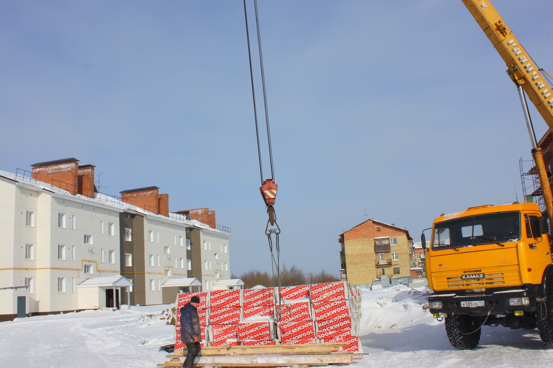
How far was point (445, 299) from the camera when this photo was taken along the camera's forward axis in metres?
10.8

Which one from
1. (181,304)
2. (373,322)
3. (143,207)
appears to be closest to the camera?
(181,304)

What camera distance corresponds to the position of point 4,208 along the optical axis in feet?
109

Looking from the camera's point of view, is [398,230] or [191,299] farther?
[398,230]

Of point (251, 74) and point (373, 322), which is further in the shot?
point (373, 322)

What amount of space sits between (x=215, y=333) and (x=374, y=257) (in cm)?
6573

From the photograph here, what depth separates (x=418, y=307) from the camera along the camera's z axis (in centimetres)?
1736

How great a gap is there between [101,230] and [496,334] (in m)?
35.3

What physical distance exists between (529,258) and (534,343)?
2646 mm

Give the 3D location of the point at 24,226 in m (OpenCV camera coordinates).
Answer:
(-17.25, 2.89, 34.13)

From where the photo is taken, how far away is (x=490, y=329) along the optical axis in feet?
47.4

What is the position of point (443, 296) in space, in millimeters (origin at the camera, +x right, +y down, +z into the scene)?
(3579, 2413, 10887)

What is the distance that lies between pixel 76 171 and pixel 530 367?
41.1 meters

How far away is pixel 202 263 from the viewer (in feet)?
200

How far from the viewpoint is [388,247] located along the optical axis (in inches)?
2918

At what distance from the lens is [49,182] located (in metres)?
43.2

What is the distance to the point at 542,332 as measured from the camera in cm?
1033

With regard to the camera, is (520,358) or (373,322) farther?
(373,322)

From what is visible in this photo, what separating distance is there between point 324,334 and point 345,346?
712 millimetres

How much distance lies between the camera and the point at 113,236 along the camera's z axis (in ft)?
145

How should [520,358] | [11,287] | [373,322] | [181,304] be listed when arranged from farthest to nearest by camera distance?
[11,287]
[373,322]
[181,304]
[520,358]

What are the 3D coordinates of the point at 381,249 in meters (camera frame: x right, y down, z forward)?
(15.48, 9.64, 74.24)

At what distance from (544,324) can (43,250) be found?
109 ft
